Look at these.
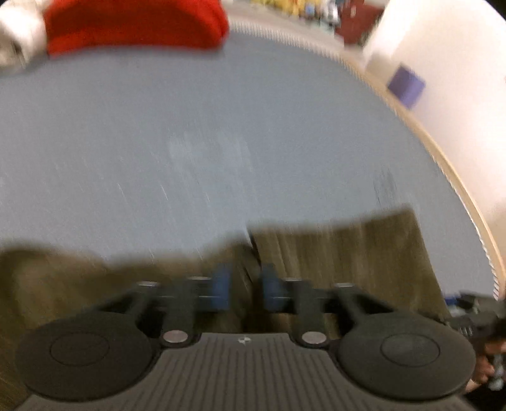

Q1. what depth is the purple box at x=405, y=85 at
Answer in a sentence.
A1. Measured from the camera, the purple box at x=405, y=85 is 0.998m away.

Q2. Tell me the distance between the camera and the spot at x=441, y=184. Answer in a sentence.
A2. In this image, the depth of the spot at x=441, y=184 is roughly 0.646m.

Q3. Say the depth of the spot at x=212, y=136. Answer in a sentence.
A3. The estimated depth of the spot at x=212, y=136 from the camera is 0.380m.

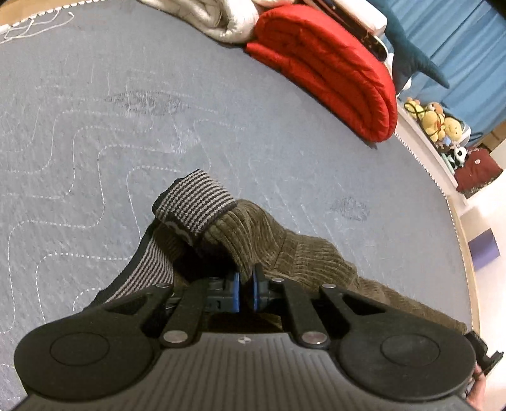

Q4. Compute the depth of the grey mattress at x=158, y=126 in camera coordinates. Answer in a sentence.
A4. The grey mattress at x=158, y=126 has a depth from the camera of 0.319m.

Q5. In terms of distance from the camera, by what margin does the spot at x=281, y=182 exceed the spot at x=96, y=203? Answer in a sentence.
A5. The spot at x=281, y=182 is more remote from the camera than the spot at x=96, y=203 by 0.161m.

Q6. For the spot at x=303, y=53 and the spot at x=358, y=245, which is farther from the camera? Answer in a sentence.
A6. Of the spot at x=303, y=53 and the spot at x=358, y=245, the camera is farther from the spot at x=303, y=53.

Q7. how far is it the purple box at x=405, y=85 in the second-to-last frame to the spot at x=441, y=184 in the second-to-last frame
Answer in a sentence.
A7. The direct distance between the purple box at x=405, y=85 in the second-to-last frame and the spot at x=441, y=184 in the second-to-last frame works out to 0.764m.

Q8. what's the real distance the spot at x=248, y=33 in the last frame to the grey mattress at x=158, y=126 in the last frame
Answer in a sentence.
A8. Between the spot at x=248, y=33 in the last frame and the grey mattress at x=158, y=126 in the last frame, the distance is 0.553m.

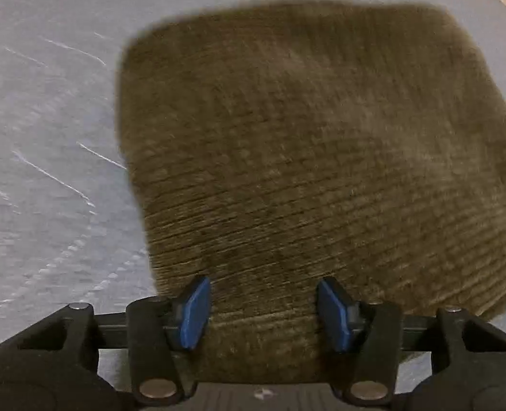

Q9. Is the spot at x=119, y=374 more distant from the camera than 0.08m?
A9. Yep

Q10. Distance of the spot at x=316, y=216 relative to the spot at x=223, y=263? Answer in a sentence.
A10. The distance separating the spot at x=223, y=263 and the spot at x=316, y=216 is roughly 0.044m.

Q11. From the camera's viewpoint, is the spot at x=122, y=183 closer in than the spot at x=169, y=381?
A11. Nope

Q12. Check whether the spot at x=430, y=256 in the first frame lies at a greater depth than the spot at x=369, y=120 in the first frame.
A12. Nope

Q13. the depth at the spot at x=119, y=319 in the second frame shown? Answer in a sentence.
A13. Along the camera's viewing axis, the spot at x=119, y=319 in the second frame shown is 0.063m out.

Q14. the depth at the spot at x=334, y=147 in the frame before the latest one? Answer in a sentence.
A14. The spot at x=334, y=147 in the frame before the latest one appears at a camera distance of 0.569m.

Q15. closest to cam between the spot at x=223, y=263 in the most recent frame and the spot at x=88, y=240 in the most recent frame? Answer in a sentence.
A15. Of the spot at x=223, y=263 in the most recent frame and the spot at x=88, y=240 in the most recent frame, nearest the camera position is the spot at x=223, y=263 in the most recent frame.

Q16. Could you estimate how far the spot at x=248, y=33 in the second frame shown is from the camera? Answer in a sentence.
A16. The spot at x=248, y=33 in the second frame shown sits 0.604m from the camera.

